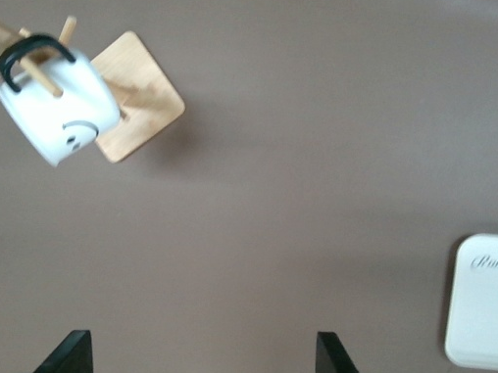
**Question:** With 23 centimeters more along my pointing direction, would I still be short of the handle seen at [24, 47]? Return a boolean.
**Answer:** false

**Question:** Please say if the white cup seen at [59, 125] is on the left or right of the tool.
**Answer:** left

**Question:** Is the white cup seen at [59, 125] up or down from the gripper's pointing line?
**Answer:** up

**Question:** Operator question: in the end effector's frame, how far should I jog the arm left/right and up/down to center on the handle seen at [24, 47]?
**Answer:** left 6.6 inches, up 7.4 inches

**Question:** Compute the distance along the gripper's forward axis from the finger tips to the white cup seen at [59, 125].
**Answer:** approx. 7.9 inches

